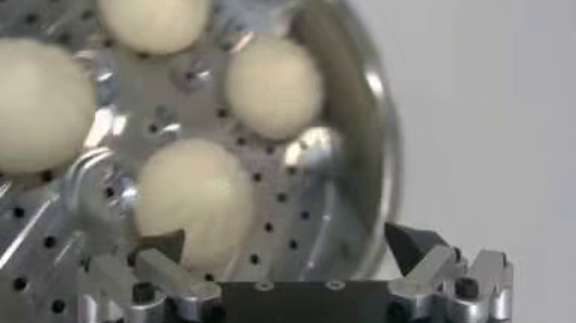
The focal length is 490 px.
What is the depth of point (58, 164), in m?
0.273
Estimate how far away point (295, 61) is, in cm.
33.6
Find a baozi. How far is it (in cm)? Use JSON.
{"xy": [194, 198], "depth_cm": 27.3}
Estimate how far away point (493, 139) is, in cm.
47.0
